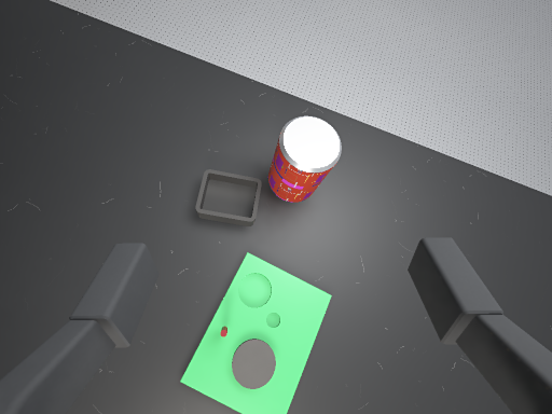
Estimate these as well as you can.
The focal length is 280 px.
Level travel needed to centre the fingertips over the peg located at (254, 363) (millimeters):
86
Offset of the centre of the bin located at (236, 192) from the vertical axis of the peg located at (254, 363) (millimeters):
206
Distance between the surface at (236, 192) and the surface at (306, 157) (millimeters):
129
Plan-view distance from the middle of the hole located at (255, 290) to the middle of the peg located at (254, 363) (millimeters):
82
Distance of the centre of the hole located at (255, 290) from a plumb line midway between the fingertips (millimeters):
14
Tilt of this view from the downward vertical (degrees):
20
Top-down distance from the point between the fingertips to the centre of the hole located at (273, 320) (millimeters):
54
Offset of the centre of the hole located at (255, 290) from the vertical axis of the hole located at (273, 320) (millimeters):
43
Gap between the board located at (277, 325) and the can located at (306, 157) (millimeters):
91
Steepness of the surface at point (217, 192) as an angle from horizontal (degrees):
0
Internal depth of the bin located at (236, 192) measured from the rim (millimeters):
21
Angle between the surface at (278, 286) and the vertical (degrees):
90
